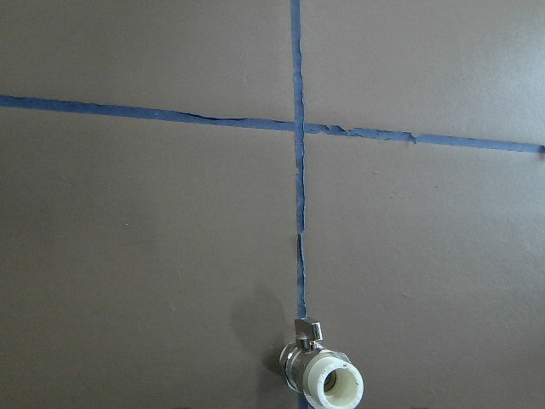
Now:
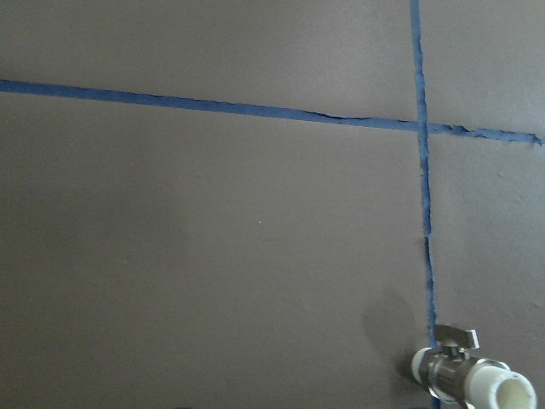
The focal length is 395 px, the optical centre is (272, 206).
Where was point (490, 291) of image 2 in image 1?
[361, 285]
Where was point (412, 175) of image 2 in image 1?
[287, 175]
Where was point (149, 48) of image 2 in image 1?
[12, 47]
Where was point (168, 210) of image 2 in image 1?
[29, 214]
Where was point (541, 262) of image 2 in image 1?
[412, 256]
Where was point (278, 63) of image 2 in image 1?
[151, 63]
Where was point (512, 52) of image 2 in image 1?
[391, 53]
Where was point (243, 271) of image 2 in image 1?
[108, 273]
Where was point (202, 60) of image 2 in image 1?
[69, 60]
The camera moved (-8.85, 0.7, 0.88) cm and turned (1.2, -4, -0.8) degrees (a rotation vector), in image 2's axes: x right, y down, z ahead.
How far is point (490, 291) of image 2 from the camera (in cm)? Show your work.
Same point in image 1: (361, 285)
Lens distortion: small
Corrected for the turn = (361, 285) rotated by (-1.2, 4, 0.8) degrees = (390, 297)
Parallax in x = 390 − 490 = -100 px
Pixels from centre = 390 − 272 = 118 px
Depth = (focal length × move right − pixels from centre × move ahead) ÷ parallax = (395 × (-8.85) − 118 × 0.88) ÷ (-100) = (-3495.75 − 103.84) ÷ (-100) = -3599.59 ÷ (-100) = 36.0 cm
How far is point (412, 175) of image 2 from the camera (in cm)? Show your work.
Same point in image 1: (287, 175)
Lens distortion: small
Corrected for the turn = (287, 175) rotated by (-1.2, 4, 0.8) degrees = (315, 184)
Parallax in x = 315 − 412 = -97 px
Pixels from centre = 315 − 272 = 43 px
Depth = (focal length × move right − pixels from centre × move ahead) ÷ parallax = (395 × (-8.85) − 43 × 0.88) ÷ (-97) = (-3495.75 − 37.84) ÷ (-97) = -3533.59 ÷ (-97) = 36.4 cm
